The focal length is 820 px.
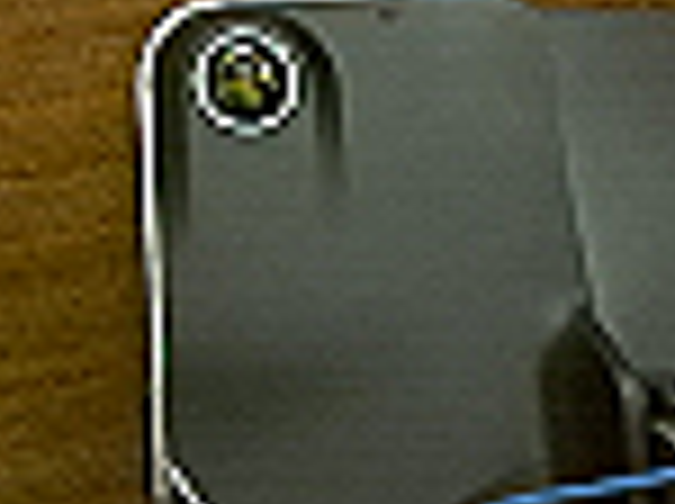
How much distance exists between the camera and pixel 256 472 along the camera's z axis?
40.7 cm

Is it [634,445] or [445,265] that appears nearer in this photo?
[634,445]

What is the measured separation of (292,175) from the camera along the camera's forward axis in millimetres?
442

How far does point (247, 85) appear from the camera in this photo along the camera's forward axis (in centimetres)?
44.8

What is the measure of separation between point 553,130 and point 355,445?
0.208 meters

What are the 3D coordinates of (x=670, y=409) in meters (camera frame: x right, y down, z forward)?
(0.157, 0.074, 0.367)

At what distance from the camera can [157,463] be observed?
39.7 cm

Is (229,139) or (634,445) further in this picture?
(229,139)

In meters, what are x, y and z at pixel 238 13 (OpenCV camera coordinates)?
(-0.052, -0.129, 0.454)

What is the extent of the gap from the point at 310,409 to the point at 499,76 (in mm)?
215

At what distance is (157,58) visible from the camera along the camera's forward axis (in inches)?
17.56

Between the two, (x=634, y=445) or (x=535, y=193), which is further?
(x=535, y=193)

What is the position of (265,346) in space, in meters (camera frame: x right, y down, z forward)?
(-0.036, 0.049, 0.422)

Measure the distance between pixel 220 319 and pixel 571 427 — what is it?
190 millimetres

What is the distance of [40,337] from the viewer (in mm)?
664

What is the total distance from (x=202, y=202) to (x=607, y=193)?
0.777 ft

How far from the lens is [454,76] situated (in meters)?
0.462

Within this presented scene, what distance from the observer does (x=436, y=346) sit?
0.424 metres

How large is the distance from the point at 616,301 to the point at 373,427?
0.538 ft

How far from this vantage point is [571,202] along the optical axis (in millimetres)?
450

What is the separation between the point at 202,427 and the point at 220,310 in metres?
0.059
